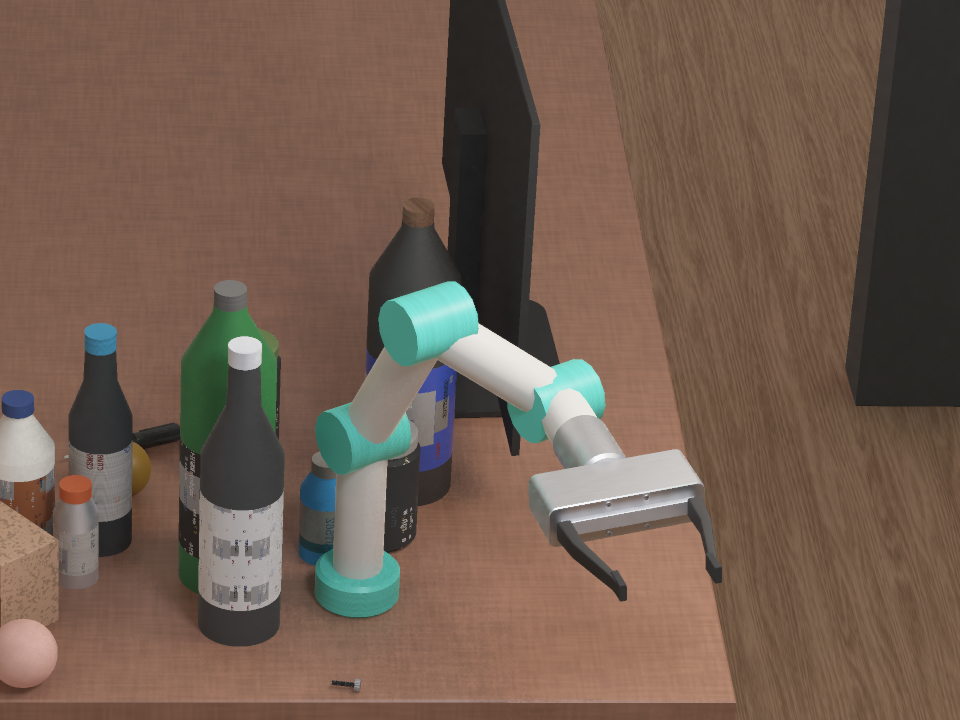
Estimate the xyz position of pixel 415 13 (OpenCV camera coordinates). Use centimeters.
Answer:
(-7.7, -41.3, 489.7)

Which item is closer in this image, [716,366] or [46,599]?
[46,599]

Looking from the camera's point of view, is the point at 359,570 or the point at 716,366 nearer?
the point at 359,570

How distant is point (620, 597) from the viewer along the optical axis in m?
3.398

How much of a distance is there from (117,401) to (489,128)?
49.1 cm

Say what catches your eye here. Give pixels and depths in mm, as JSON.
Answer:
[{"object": "ball", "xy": [26, 653], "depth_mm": 3663}]

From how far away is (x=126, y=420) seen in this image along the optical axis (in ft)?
12.556

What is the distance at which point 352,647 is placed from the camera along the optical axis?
378.0 cm

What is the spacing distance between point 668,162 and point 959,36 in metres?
0.903

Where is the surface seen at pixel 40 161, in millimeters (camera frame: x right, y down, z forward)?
(-486, -220, 4541)

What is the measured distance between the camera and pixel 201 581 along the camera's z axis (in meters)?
3.761

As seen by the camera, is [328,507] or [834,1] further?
[834,1]

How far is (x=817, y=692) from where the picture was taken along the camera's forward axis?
4868mm

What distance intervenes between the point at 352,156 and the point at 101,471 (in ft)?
2.778

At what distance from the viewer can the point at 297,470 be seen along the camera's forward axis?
4.031m

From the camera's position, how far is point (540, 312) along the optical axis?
4.294m

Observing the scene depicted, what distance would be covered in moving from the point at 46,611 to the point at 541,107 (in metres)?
1.167

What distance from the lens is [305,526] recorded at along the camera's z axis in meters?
3.876
